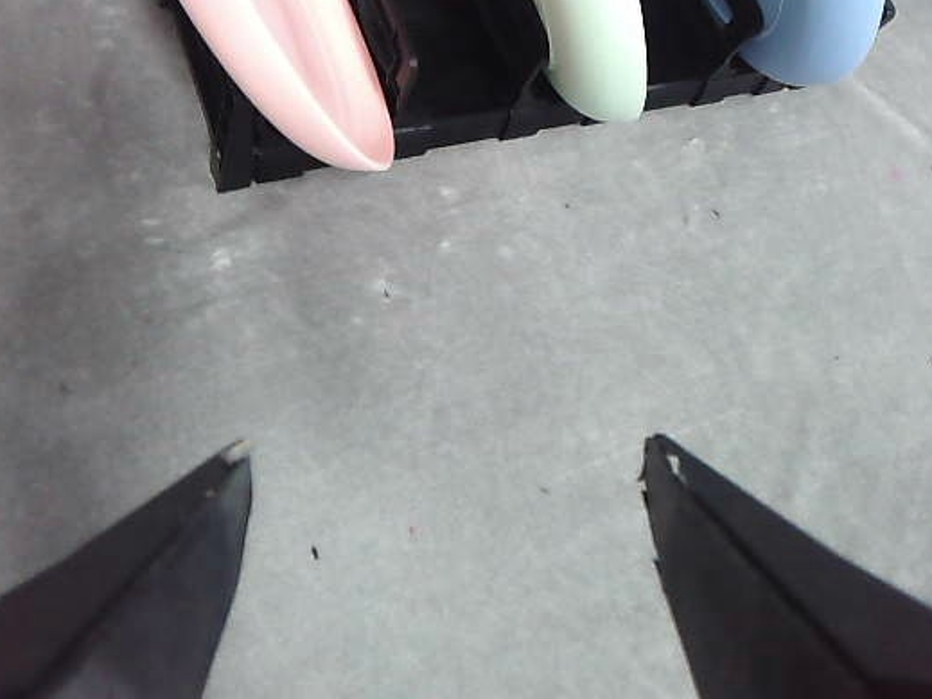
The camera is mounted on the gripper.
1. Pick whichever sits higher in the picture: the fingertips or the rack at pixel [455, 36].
The rack at pixel [455, 36] is higher in the picture.
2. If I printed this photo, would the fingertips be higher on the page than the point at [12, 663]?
Yes.
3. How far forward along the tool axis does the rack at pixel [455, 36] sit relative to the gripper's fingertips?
Around 37.1cm to go.
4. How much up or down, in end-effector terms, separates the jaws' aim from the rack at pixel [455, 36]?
3.3cm up in the wrist view.
